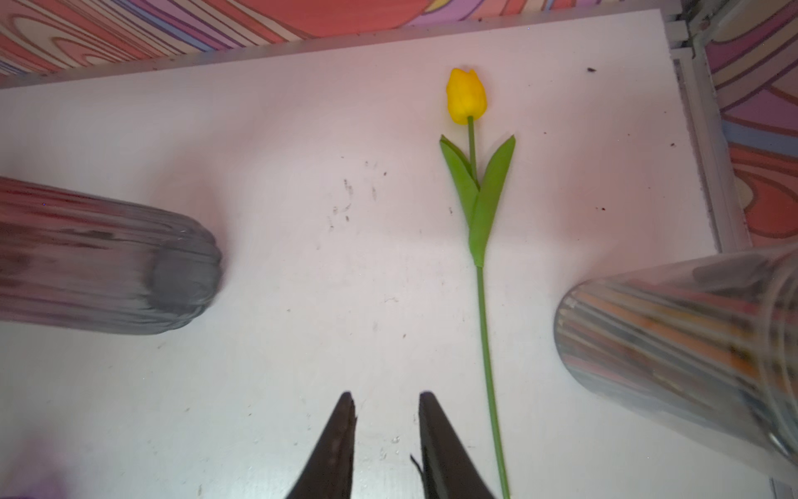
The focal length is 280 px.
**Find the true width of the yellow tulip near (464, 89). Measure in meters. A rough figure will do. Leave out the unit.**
0.03

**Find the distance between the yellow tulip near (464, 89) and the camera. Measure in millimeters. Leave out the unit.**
256

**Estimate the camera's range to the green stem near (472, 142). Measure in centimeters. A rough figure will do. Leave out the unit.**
26

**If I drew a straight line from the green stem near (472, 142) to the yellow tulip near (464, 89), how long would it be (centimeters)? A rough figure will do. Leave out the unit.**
5

